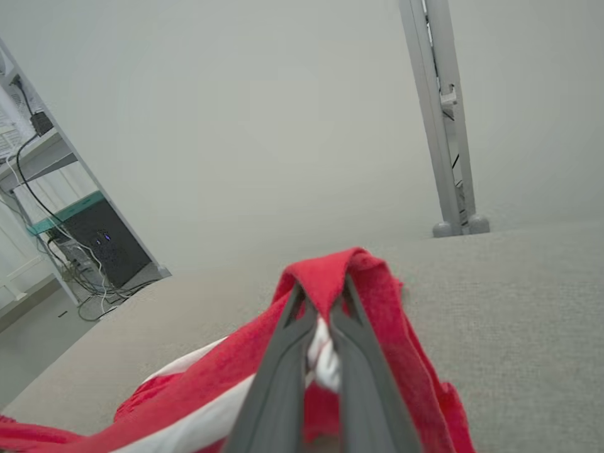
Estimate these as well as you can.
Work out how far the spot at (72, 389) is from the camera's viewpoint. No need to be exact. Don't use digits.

Four hundred millimetres

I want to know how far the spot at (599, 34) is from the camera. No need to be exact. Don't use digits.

Four hundred forty-six millimetres

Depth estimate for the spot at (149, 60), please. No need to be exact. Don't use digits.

Seven hundred eighty-four millimetres

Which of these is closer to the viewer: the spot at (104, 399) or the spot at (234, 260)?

The spot at (104, 399)

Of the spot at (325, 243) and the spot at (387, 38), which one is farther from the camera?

The spot at (325, 243)

